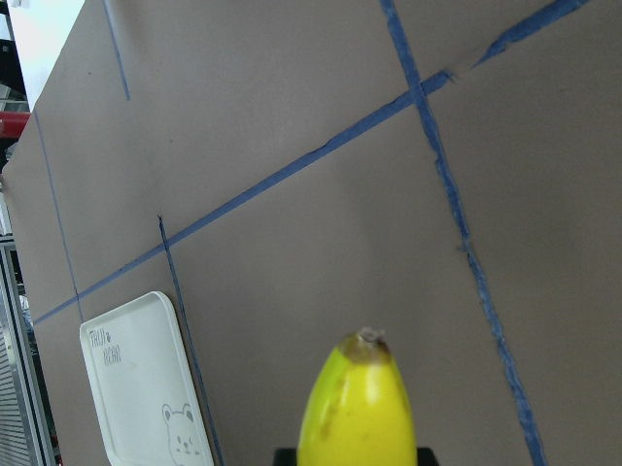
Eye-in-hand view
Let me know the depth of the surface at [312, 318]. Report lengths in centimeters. I'd say 40.7 cm.
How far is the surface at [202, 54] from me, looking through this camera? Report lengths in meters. Roughly 0.476 m.
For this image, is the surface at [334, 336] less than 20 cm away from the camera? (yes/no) no
